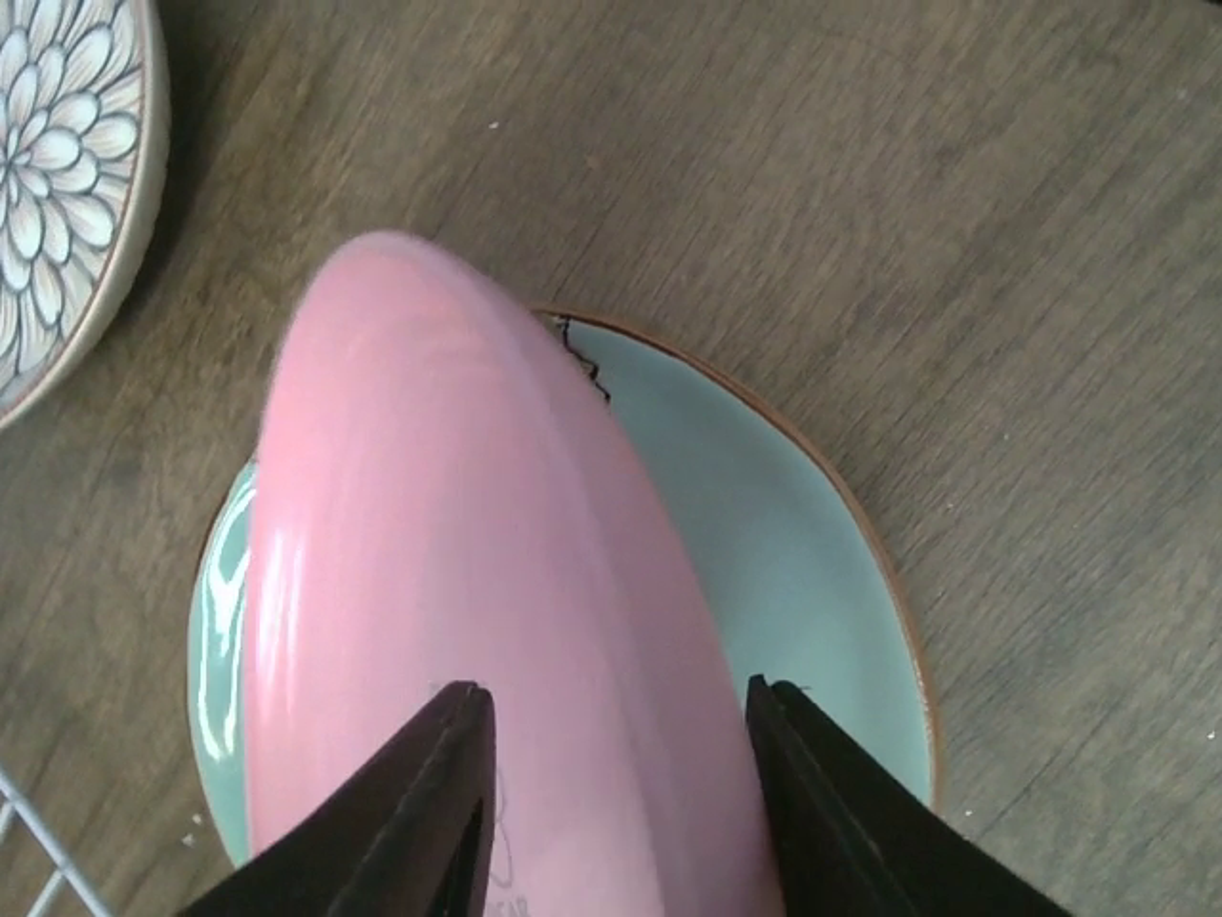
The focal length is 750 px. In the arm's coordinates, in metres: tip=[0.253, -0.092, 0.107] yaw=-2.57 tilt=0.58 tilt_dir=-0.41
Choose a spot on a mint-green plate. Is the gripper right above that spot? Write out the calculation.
Mint-green plate: at (795, 572)
Where the gripper would land: (741, 621)
Error right in the picture ≈ 0.013 m
Error up in the picture ≈ 0.012 m
Picture right, in the arm's axes = (cos(yaw), sin(yaw)) = (cos(-2.57), sin(-2.57)) = (-0.841, -0.541)
Picture up, in the arm's axes = (-sin(yaw), cos(yaw)) = (0.541, -0.841)
Move = error right × picture right + error up × picture up = 0.013 × (-0.841, -0.541) + 0.012 × (0.541, -0.841) = (-0.004, -0.017) m
Goal = tip + move = (0.253, -0.092) + (-0.004, -0.017) = (0.249, -0.109) m
Length of the move = √((-0.004)² + (-0.017)²) = 0.017 m
Lined up (within 0.02 m)? 0.017 < 0.02, so yes
